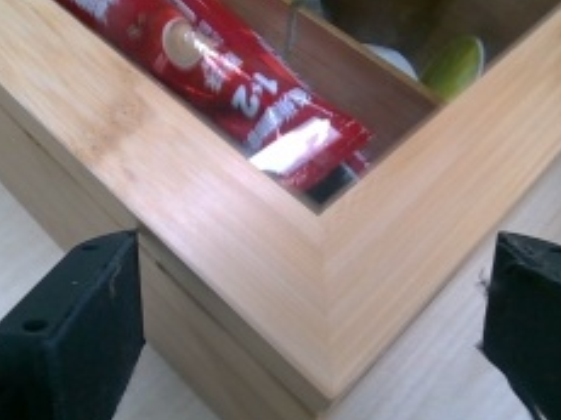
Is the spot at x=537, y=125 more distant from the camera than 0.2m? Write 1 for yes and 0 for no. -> 0
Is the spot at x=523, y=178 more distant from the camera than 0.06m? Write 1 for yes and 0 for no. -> 1
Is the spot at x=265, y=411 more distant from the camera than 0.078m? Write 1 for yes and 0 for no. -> 1
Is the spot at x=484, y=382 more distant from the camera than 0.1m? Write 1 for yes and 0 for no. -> 1
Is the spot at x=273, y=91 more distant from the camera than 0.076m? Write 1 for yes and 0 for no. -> 1
